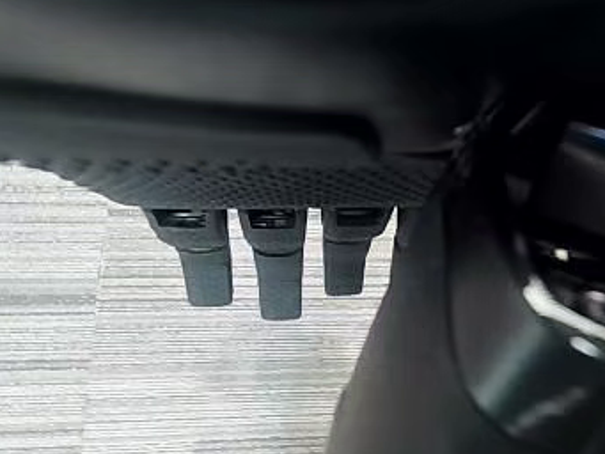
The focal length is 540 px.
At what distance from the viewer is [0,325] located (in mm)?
585

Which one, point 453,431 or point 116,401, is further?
point 116,401

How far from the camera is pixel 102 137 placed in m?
0.066

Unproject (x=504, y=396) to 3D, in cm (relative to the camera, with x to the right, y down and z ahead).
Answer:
(2.3, 1.9, 5.8)

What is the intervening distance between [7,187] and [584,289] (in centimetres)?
67.3

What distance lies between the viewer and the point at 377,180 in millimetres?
81

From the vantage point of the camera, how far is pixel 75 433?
0.557m

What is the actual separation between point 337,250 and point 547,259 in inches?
3.36

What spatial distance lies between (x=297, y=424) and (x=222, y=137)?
0.538m

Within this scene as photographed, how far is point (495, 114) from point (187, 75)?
0.035 metres

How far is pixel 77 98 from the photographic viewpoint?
2.38 inches

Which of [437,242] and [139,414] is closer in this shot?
[437,242]

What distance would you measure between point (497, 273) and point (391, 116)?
22 millimetres

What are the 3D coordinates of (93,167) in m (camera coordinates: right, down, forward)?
(-0.030, -0.008, 0.079)

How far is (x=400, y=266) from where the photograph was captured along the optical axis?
7.7 centimetres

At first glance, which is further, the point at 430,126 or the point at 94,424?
the point at 94,424

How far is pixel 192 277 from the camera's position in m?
0.148

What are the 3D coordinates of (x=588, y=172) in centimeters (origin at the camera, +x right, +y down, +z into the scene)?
(3.4, -0.6, 6.1)

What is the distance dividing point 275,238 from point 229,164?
0.070 m

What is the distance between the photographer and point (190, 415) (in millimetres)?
560

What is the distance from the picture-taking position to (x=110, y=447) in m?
0.553
